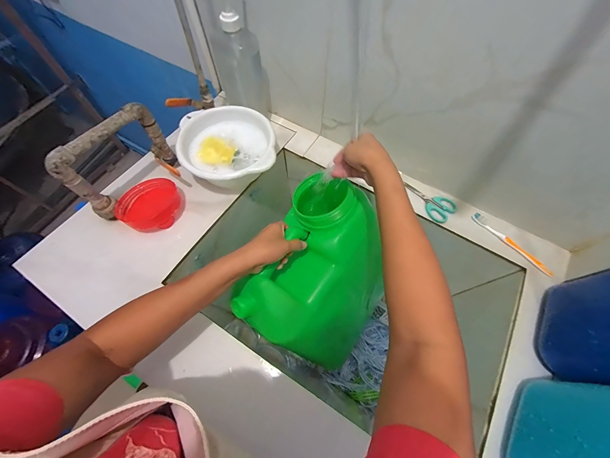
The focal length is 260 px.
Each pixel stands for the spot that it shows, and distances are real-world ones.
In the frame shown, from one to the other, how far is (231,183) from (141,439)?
1.481 feet

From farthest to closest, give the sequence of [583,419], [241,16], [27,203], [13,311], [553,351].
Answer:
[27,203]
[13,311]
[241,16]
[553,351]
[583,419]

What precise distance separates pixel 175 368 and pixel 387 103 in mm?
605

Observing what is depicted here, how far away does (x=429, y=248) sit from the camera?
275 mm

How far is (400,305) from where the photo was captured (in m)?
0.27

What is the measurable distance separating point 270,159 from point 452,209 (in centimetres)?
40.3

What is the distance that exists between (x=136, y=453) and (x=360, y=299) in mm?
406

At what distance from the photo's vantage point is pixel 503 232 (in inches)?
21.52

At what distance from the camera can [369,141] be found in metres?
0.37

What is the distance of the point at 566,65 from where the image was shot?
1.078 feet

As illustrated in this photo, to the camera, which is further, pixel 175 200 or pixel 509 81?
pixel 175 200

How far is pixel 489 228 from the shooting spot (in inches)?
21.10

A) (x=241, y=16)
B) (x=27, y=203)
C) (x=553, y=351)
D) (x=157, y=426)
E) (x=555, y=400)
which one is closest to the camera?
(x=157, y=426)

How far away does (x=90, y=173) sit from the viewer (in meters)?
1.53

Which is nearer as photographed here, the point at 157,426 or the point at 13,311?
the point at 157,426

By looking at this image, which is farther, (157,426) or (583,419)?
(583,419)

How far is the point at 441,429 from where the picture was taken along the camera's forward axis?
18.2 centimetres

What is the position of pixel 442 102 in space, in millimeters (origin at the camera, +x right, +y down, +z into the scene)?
(231, -211, 430)

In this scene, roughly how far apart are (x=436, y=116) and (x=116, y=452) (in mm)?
604

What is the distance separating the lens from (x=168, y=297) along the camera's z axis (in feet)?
1.09

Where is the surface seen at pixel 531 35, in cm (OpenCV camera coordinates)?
(28.4, -24.3, 32.1)

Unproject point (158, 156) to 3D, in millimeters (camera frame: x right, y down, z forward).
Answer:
(-312, -155, 547)

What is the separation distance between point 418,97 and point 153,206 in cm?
54.5
